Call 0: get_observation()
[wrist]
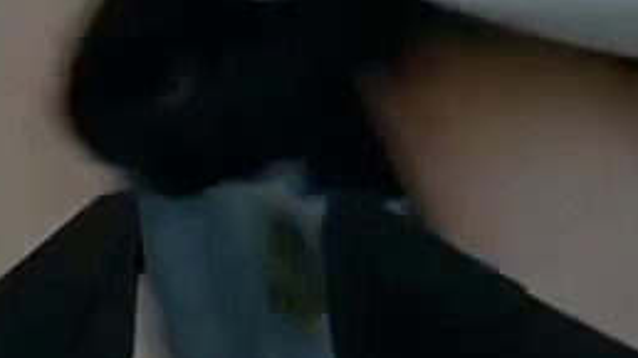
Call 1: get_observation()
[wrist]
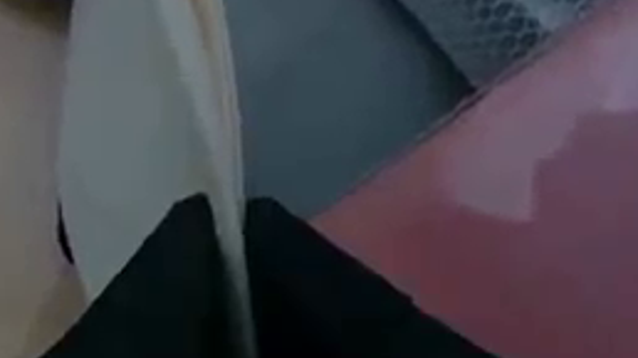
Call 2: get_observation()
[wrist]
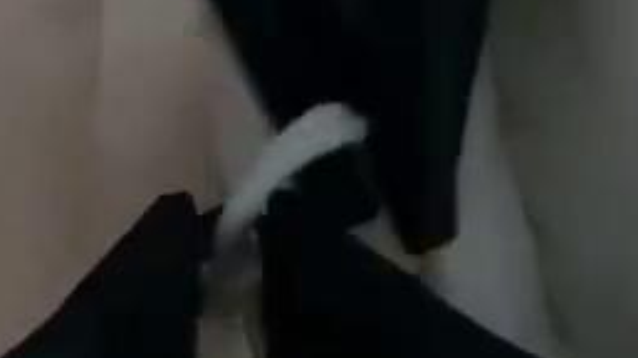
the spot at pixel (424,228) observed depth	12.1cm
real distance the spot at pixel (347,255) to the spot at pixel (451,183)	4.0cm
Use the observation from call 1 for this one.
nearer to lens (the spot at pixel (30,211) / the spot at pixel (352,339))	the spot at pixel (352,339)
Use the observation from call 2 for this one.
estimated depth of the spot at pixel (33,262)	24.5cm
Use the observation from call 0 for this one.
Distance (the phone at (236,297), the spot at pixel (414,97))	6.5cm
